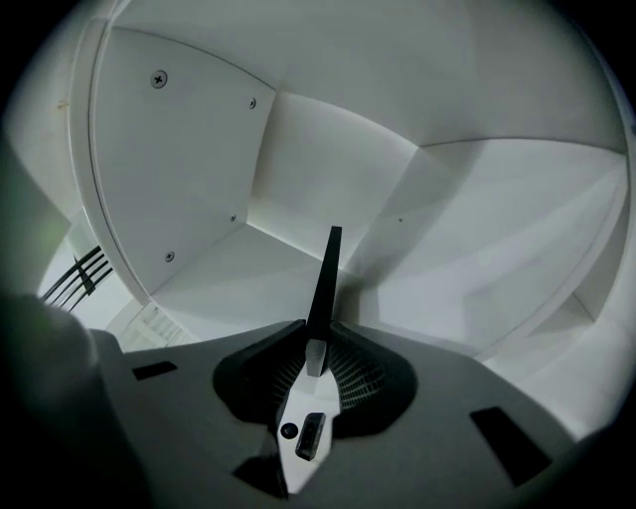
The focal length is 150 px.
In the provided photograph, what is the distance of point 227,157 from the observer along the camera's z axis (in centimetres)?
16.0

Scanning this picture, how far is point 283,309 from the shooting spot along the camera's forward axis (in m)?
0.197

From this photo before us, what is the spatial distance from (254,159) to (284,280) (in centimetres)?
20.9

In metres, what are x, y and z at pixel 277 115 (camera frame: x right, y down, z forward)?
(-0.069, -0.229, 0.198)

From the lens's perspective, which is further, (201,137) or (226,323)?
(226,323)

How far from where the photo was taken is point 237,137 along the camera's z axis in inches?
6.14

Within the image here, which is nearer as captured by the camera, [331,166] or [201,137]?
[201,137]

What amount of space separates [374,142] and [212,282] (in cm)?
31.4

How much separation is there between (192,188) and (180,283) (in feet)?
0.398

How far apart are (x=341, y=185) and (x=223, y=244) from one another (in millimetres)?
227

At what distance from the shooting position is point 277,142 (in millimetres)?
224

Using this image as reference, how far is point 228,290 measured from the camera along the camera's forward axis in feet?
0.594

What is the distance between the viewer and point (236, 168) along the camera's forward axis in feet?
0.619

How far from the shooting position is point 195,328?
0.424 feet

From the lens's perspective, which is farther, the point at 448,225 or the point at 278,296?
the point at 278,296

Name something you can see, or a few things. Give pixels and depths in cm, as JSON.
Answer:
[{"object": "shelf", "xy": [230, 283], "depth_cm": 18.9}]

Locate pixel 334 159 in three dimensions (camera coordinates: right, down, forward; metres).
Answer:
(0.026, -0.151, 0.224)

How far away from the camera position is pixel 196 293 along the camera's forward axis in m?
0.156
